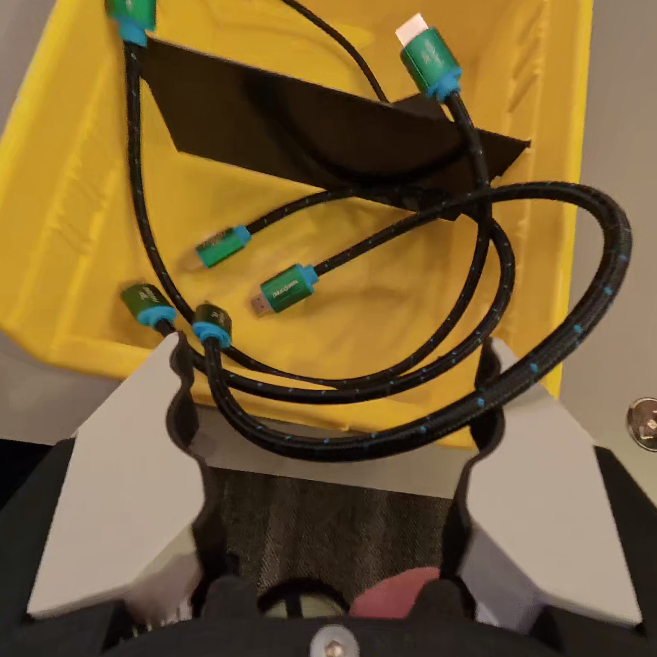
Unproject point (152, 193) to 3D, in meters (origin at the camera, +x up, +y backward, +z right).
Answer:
(0.075, -0.248, -0.102)

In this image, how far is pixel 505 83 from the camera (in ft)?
0.86

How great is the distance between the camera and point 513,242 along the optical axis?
0.657 feet

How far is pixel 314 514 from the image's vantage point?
0.85 metres

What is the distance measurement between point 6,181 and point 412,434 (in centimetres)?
16.0

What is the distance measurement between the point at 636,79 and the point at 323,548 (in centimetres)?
86.8

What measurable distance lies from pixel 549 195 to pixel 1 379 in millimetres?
282

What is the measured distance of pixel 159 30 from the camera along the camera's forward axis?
22.9cm

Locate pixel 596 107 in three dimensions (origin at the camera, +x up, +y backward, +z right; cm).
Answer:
(16.1, -32.3, 20.2)

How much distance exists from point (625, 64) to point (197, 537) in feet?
1.45

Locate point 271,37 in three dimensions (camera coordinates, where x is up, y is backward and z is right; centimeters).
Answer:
(19.6, -30.6, -3.8)

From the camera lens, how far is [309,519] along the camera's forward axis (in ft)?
2.77

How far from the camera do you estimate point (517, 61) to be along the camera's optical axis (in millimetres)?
254

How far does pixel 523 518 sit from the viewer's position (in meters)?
0.07

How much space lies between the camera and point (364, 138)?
0.743 feet

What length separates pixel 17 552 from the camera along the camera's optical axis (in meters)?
0.06
